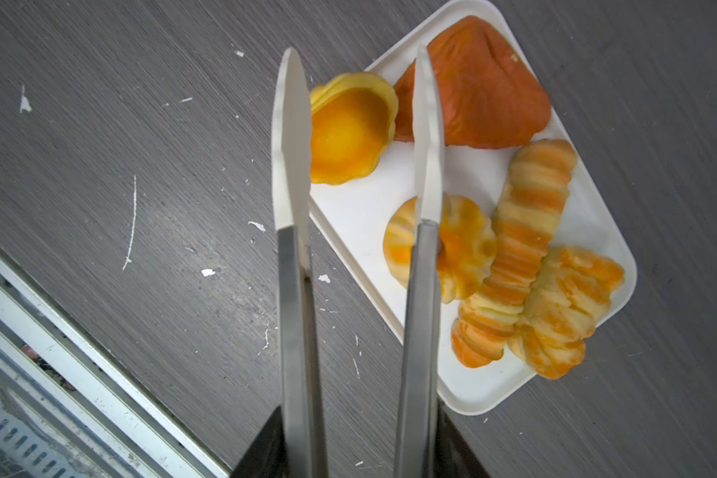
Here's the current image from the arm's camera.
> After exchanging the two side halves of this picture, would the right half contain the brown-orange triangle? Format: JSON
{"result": "no"}
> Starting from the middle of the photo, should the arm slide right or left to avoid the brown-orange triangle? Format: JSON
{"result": "left"}
